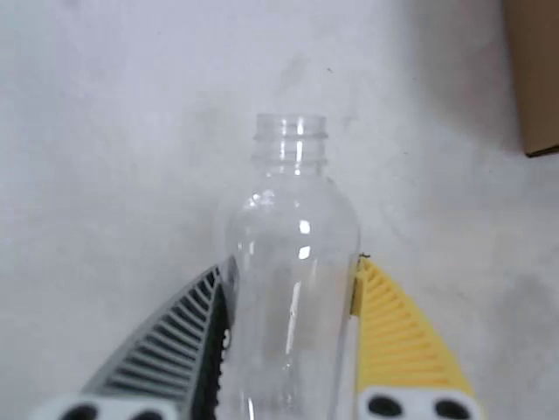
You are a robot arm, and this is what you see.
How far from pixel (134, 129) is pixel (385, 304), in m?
About 0.114 m
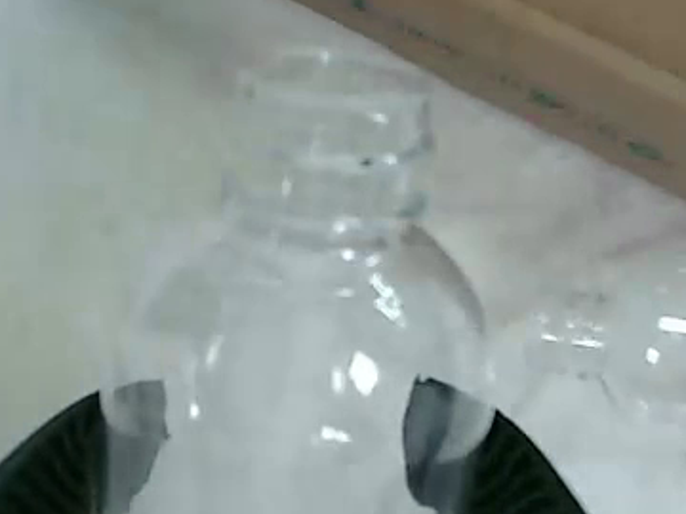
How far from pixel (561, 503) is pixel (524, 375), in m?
About 0.104 m
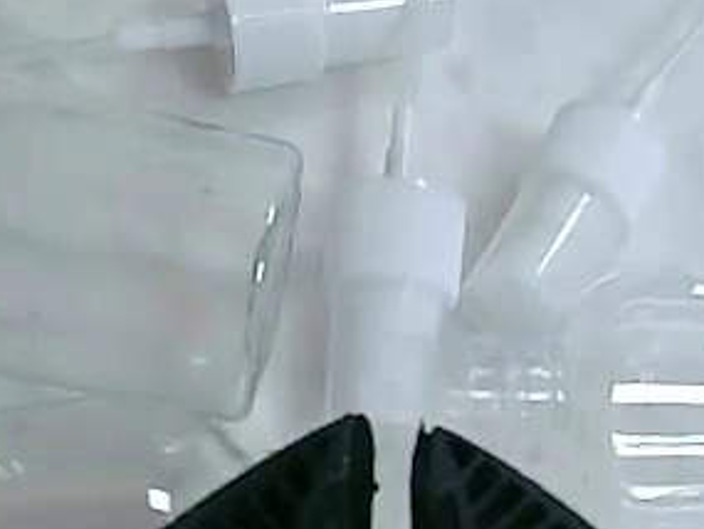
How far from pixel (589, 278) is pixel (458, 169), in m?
About 0.035 m
